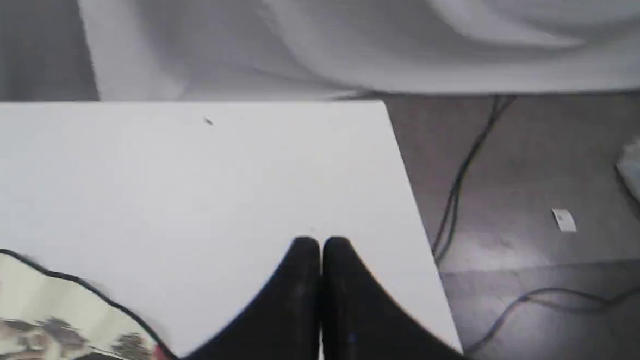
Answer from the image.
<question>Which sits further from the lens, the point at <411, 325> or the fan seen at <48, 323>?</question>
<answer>fan seen at <48, 323></answer>
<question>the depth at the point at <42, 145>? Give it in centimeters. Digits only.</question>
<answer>44.0</answer>
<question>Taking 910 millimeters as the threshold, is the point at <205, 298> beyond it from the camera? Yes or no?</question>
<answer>no</answer>
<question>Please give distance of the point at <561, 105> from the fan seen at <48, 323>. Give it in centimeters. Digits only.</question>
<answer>166.8</answer>
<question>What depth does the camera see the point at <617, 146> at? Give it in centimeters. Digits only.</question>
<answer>159.0</answer>
